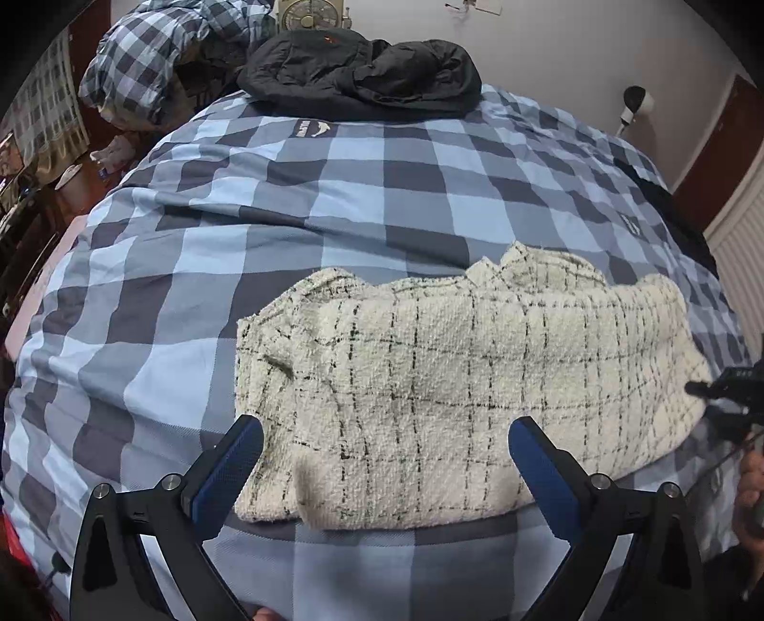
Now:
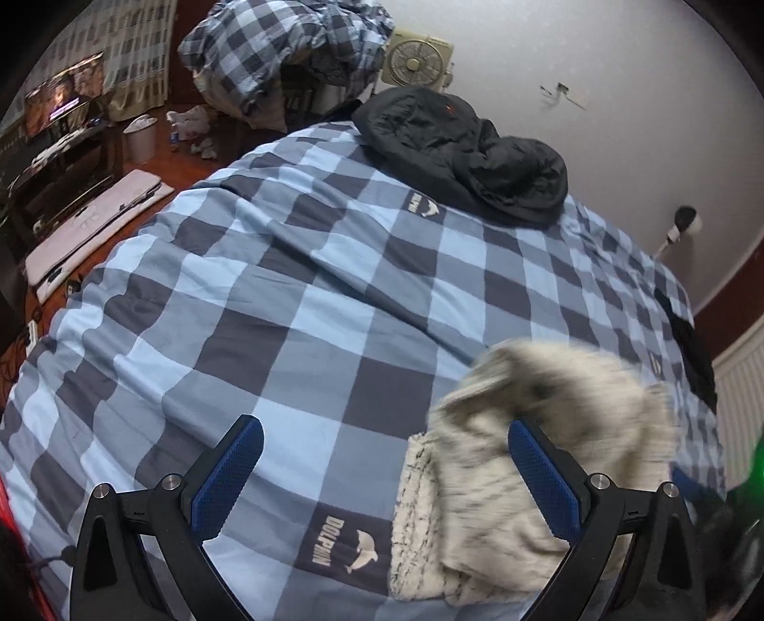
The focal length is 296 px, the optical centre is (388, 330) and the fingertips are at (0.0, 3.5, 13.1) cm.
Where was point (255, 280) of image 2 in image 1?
[143, 244]
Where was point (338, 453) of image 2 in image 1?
[217, 371]
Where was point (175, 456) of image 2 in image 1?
[101, 429]
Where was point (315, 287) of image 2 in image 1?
[194, 228]
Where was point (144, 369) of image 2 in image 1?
[69, 359]
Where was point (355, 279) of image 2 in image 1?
[228, 206]
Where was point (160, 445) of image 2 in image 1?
[89, 423]
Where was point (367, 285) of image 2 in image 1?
[240, 206]
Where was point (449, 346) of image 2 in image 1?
[335, 231]
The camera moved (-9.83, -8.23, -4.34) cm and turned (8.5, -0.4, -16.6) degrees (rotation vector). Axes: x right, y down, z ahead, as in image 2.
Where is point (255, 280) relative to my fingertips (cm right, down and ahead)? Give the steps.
Match in image 1: (143, 244)
Lens distortion: too large to triangulate
Depth by eye ≈ 31.7 cm
Right of the camera ≈ -15.5 cm
Down from the camera ≈ -5.9 cm
From the fingertips = (right, down, depth) − fingertips = (-15.5, -5.9, 31.7) − (0.0, 3.5, 13.1) = (-15.5, -9.4, 18.6) cm
If I closed now, would that point be between the fingertips? no
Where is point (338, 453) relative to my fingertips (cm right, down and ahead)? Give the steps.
Match in image 1: (217, 371)
Lens distortion: too large to triangulate
Depth by eye ≈ 24.5 cm
Right of the camera ≈ -4.4 cm
Down from the camera ≈ 10.9 cm
From the fingertips = (right, down, depth) − fingertips = (-4.4, 10.9, 24.5) − (0.0, 3.5, 13.1) = (-4.4, 7.4, 11.4) cm
If I closed now, would that point be between the fingertips? no
